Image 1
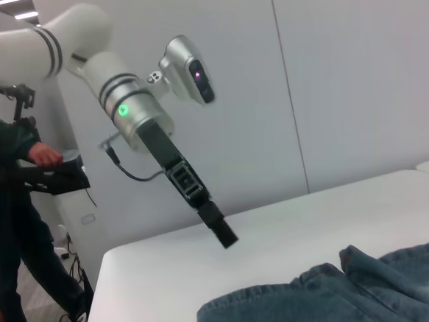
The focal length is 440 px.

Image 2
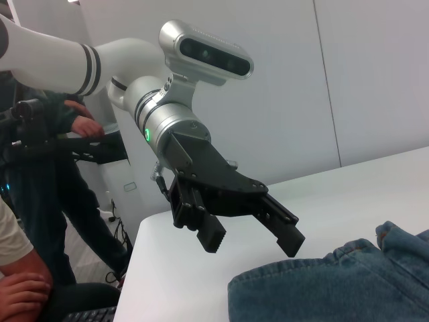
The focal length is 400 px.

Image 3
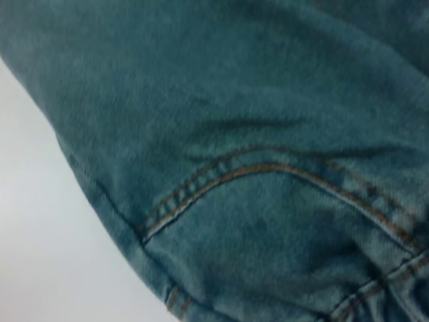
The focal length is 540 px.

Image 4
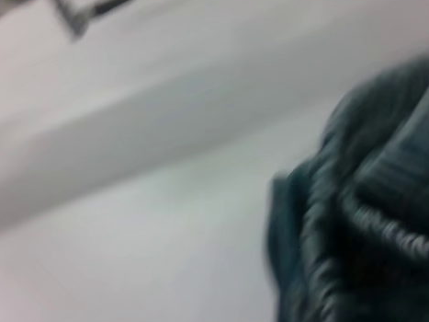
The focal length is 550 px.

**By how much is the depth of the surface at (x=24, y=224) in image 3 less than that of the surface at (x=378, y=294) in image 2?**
4.3 in

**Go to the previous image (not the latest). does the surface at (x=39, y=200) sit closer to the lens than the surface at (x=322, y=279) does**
no

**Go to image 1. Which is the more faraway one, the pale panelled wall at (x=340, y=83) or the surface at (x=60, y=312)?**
the surface at (x=60, y=312)

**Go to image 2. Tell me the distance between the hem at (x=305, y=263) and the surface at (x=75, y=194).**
roughly 57.4 in

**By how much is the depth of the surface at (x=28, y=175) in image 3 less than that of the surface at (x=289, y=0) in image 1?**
20.4 in

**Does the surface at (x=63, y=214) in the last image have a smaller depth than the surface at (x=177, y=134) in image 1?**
yes

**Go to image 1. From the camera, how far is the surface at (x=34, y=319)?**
roughly 82.2 in

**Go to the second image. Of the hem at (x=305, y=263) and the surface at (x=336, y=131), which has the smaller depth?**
the hem at (x=305, y=263)

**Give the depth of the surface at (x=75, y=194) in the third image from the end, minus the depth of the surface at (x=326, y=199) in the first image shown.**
36.2 in

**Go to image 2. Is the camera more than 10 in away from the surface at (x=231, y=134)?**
yes

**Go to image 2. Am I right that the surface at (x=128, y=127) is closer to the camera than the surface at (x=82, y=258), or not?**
yes

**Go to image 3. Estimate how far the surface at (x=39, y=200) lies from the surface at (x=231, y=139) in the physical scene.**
roughly 4.0 in

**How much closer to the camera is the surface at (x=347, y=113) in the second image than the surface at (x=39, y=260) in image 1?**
38.7 in

